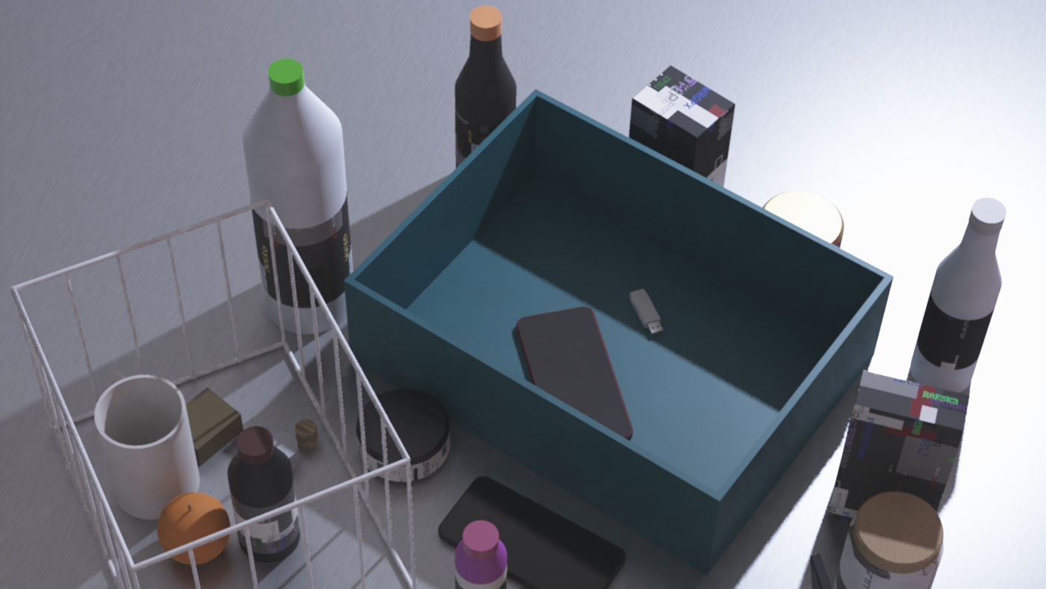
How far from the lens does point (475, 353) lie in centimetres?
178.0

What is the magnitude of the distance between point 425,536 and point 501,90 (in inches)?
17.17

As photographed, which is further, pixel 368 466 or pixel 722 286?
pixel 722 286

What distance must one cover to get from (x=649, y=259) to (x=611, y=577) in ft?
1.208

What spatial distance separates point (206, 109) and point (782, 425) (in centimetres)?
73.7

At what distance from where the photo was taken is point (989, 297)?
1.801 meters

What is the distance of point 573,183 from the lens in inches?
80.21

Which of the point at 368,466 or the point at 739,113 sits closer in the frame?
the point at 368,466

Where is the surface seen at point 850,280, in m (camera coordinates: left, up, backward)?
(-0.303, 0.013, -1.874)

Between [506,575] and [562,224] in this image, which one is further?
[562,224]

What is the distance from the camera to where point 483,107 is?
1939mm

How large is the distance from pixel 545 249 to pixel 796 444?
338 millimetres

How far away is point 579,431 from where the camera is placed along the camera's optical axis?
1.752 meters

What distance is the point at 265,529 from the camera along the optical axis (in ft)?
5.707

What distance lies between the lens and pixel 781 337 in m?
1.945

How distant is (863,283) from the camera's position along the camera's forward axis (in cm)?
186.6

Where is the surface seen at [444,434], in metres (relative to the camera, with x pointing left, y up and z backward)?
(0.071, -0.127, -1.829)

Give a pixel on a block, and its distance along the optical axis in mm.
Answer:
(211, 424), 1842 mm
